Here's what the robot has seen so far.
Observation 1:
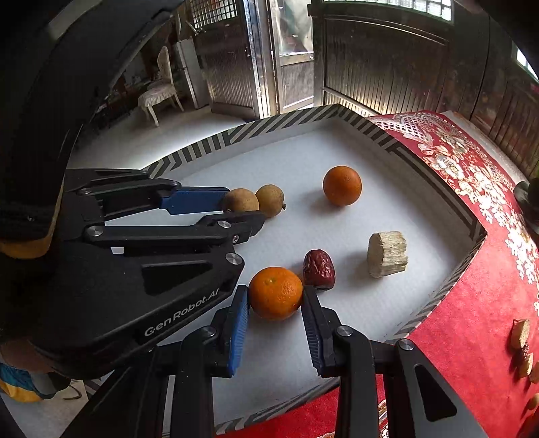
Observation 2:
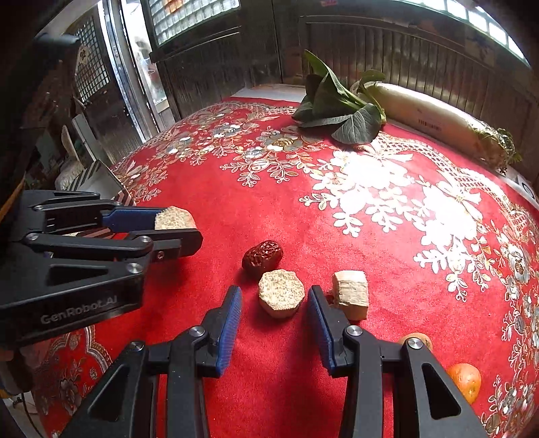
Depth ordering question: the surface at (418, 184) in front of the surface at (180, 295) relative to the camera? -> nope
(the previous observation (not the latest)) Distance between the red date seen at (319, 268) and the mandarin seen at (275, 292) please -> It's about 3.4 centimeters.
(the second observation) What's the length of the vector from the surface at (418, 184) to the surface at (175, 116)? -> Around 129.7 centimeters, point to point.
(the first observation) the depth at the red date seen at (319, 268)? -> The camera is 12.6 centimeters from the red date seen at (319, 268).
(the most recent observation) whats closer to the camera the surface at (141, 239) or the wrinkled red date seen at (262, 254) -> The surface at (141, 239), it seems.
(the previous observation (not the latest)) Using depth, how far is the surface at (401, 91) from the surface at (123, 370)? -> Estimated: 91.5 centimeters.
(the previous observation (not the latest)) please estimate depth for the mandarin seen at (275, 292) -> About 10.9 centimeters.
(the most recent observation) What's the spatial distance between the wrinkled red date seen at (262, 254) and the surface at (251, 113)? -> About 31.5 centimeters.
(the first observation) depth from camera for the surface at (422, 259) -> It's roughly 13.7 centimeters from the lens.
